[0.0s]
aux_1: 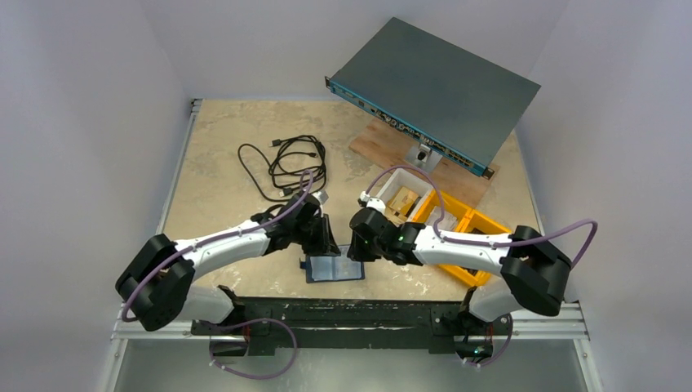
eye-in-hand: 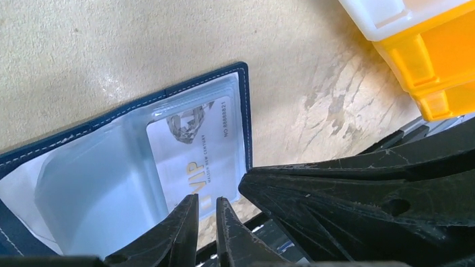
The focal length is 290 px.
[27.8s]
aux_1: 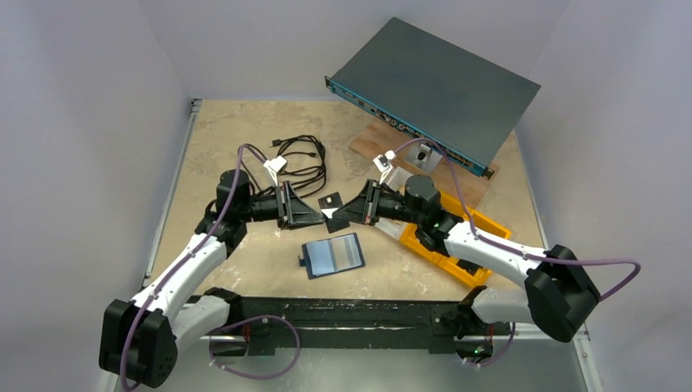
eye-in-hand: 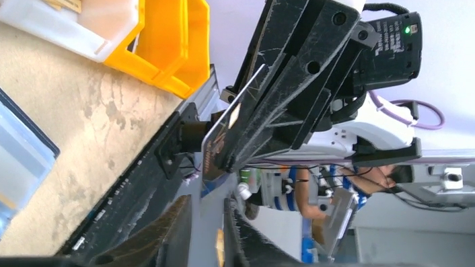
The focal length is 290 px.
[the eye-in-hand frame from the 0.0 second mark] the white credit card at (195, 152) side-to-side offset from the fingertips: Left by 1 cm.
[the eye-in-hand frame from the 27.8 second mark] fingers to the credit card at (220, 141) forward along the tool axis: 3 cm.
